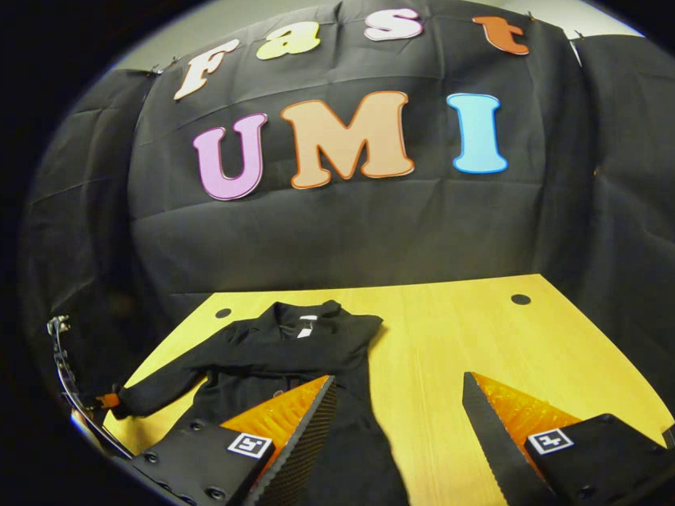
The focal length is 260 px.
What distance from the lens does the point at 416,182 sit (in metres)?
0.687

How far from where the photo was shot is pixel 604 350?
279 mm

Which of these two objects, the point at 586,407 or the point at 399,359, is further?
the point at 399,359

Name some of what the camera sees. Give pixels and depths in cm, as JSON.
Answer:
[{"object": "black button-front garment", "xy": [355, 437], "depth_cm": 27.3}, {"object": "table", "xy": [496, 335], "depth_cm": 43.7}]

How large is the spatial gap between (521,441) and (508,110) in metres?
0.885

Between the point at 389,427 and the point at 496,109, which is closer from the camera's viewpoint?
the point at 389,427

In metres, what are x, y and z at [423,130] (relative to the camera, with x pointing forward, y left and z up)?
(0.639, -0.217, 0.397)

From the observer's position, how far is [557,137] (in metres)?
0.547

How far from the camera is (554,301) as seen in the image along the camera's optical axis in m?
0.496

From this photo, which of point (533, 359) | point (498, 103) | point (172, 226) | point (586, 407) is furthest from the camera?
point (172, 226)

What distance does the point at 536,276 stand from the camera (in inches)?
25.62

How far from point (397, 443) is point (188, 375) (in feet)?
1.404

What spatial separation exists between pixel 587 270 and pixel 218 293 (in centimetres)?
136.9

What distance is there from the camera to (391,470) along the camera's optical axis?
21.0cm

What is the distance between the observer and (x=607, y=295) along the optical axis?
21.72 inches

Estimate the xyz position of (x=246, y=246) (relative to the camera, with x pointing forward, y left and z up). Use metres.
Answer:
(0.820, 0.296, 0.033)

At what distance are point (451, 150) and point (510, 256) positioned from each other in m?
0.416

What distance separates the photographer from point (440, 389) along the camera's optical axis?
13.42 inches
